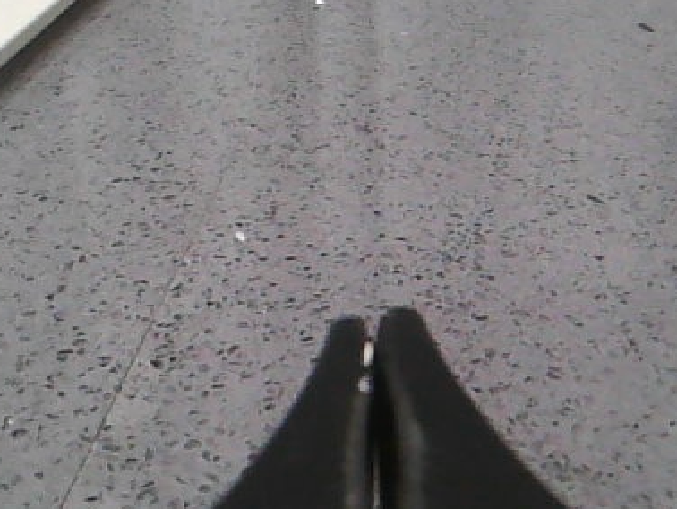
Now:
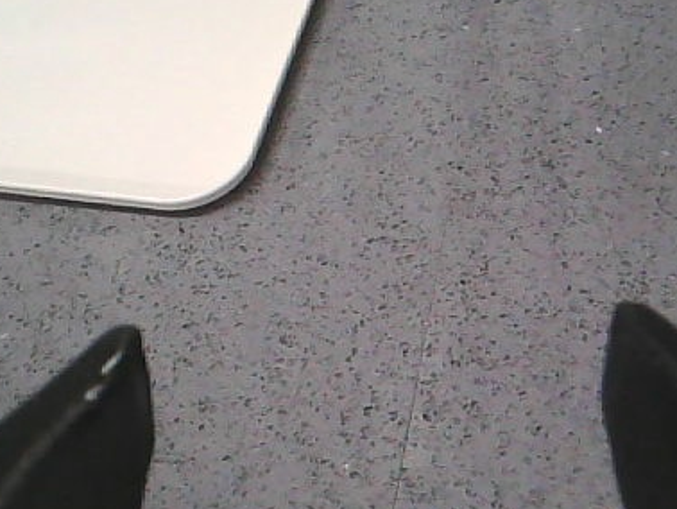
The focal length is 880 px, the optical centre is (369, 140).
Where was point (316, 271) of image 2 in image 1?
[28, 205]
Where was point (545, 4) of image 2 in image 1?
[369, 14]
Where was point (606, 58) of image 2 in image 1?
[434, 55]
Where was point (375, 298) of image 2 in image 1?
[108, 235]
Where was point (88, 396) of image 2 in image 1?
on the gripper
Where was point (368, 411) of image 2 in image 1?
[64, 355]
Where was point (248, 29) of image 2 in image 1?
[8, 0]
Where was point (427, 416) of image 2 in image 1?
[158, 363]
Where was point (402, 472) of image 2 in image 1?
[102, 430]
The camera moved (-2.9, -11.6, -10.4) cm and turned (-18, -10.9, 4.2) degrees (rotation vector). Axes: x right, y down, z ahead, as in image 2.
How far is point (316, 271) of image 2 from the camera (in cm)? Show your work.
In image 1: (28, 205)
Lens distortion: small
Corrected for the turn = (28, 205) rotated by (18, 10.9, -4.2) degrees = (200, -54)
Shift in y = -54 − 271 = -325 px
Pixels from centre = -54 − 140 = -194 px
Depth = (focal length × move down − pixels from centre × move ahead) / shift = (880 × (-11.6) − (-194) × (-10.4)) / (-325) = (-10208 − 2017.6) / (-325) = -12225.6 / (-325) = 37.6 cm
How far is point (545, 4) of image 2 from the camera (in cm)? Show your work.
In image 1: (369, 14)
Lens distortion: small
Corrected for the turn = (369, 14) rotated by (18, 10.9, -4.2) degrees = (527, -304)
Shift in y = -304 − 4 = -308 px
Pixels from centre = -304 − 140 = -444 px
Depth = (focal length × move down − pixels from centre × move ahead) / shift = (880 × (-11.6) − (-444) × (-10.4)) / (-308) = (-10208 − 4617.6) / (-308) = -14825.6 / (-308) = 48.1 cm
